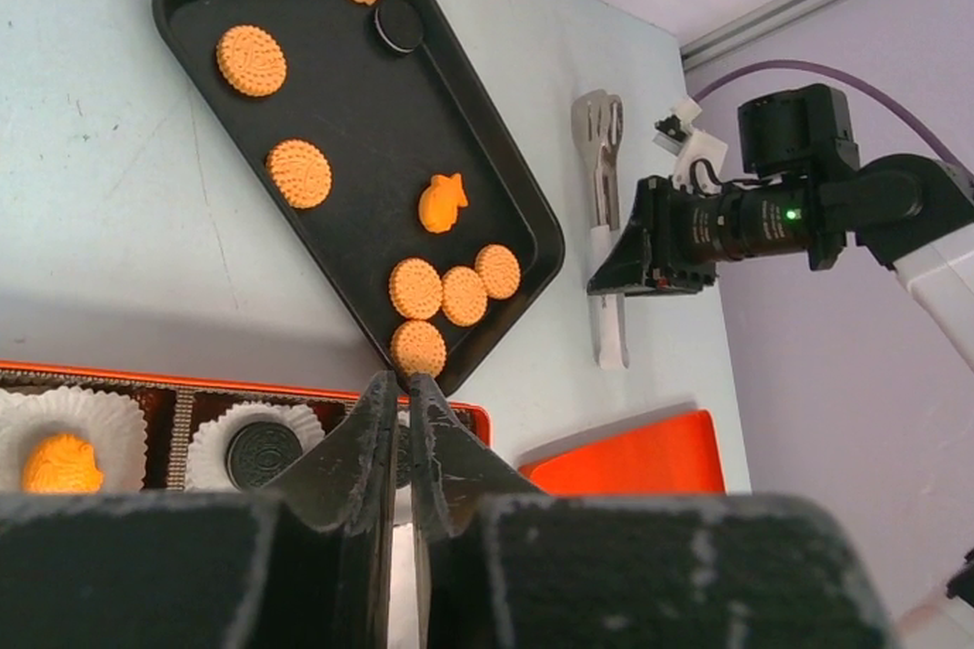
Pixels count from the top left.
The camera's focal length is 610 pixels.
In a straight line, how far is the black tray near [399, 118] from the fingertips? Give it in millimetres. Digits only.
391
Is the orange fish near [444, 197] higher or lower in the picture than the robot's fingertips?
higher
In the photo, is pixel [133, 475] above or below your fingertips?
below
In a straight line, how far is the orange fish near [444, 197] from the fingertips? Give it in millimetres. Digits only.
365
